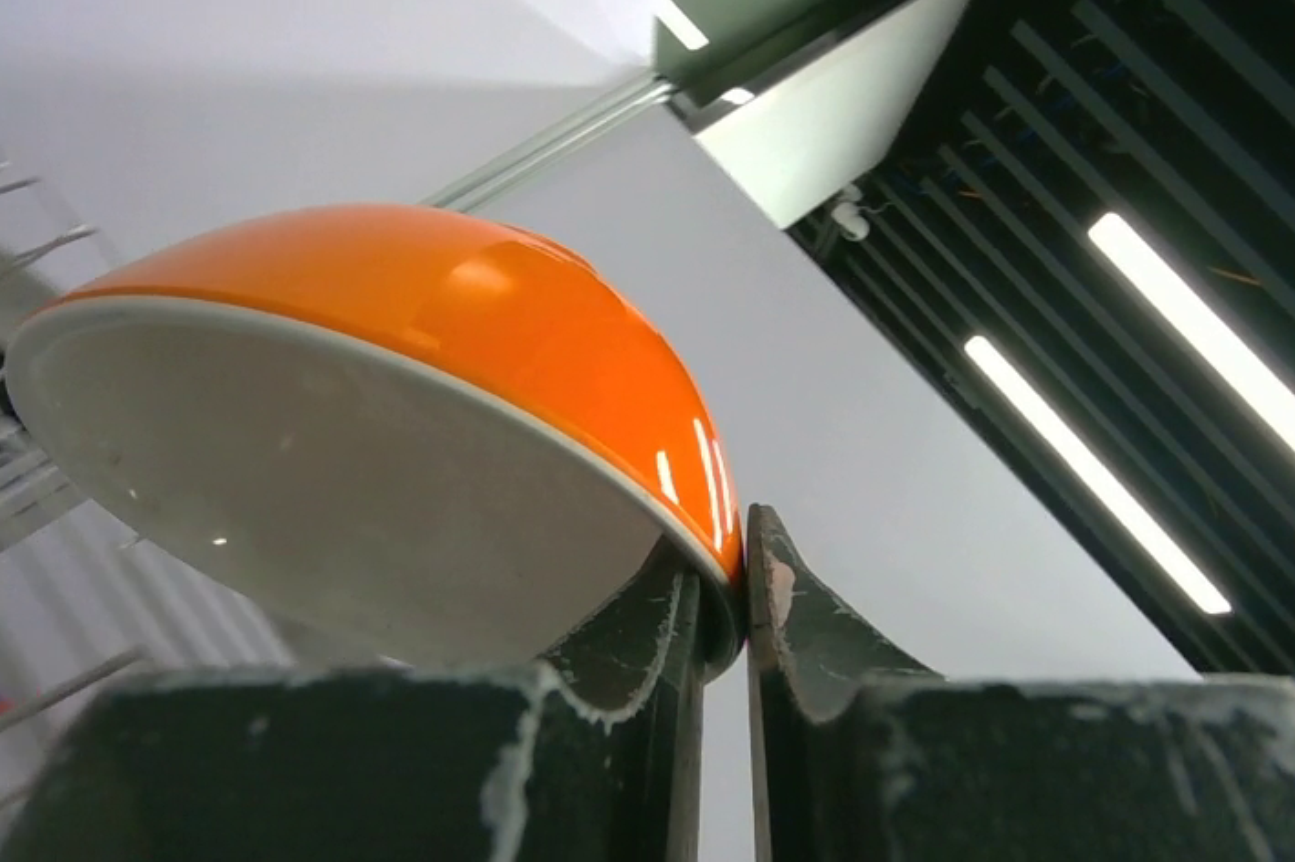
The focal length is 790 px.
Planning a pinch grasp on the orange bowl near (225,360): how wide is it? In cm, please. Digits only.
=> 10.9
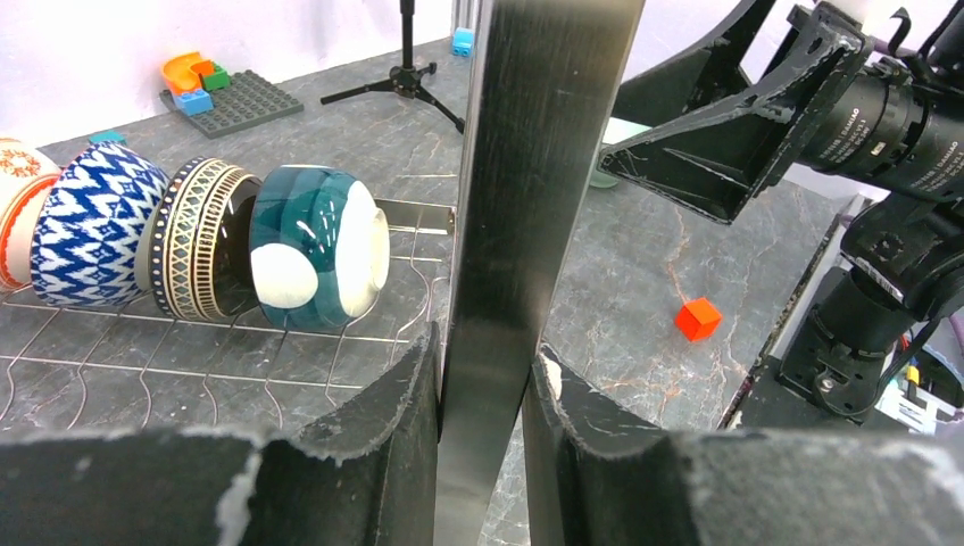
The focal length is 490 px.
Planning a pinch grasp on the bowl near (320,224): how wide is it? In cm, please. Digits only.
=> 8.8
